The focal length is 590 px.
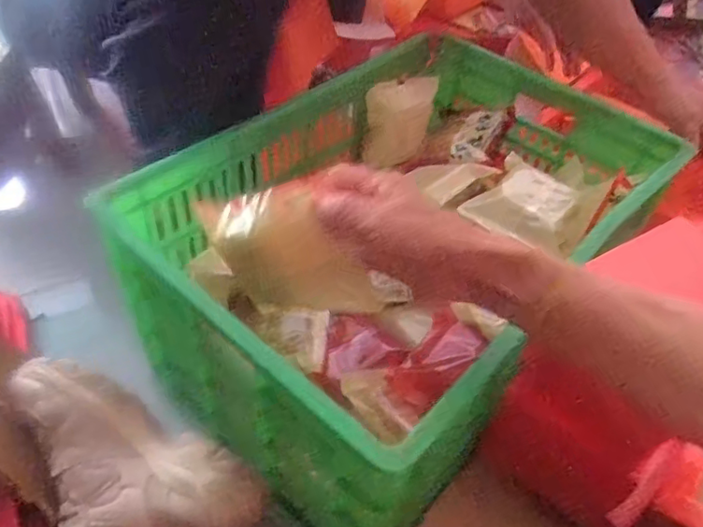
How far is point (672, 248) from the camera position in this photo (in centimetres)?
84.4

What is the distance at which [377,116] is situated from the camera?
679 mm

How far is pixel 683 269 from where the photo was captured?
2.749 feet

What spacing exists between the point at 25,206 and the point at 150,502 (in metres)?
0.727

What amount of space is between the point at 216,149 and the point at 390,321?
24.1cm

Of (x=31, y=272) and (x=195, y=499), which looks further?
(x=31, y=272)

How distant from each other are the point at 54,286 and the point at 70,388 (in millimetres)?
641

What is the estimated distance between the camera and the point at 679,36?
55.69 inches

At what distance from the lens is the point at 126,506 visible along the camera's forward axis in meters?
0.464

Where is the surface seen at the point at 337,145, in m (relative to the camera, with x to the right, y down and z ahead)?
(-0.015, -0.133, 0.666)

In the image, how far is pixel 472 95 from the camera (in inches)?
28.97

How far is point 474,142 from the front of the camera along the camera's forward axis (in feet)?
2.254

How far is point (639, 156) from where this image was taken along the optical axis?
0.601 meters

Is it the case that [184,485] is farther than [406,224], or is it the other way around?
[184,485]

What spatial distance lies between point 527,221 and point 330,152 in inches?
9.07

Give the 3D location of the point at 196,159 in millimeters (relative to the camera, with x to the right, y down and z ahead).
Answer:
(-137, -92, 524)

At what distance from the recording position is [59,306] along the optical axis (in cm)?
108.8

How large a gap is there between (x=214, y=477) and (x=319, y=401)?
0.189 m

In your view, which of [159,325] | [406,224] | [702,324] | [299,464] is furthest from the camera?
[159,325]

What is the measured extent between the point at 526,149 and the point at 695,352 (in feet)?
1.474

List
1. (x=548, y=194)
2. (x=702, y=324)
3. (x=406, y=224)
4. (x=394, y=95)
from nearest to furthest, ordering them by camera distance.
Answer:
(x=702, y=324)
(x=406, y=224)
(x=548, y=194)
(x=394, y=95)

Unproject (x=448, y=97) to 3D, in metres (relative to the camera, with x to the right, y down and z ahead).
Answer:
(0.124, -0.213, 0.758)

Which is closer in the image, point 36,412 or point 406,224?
point 406,224
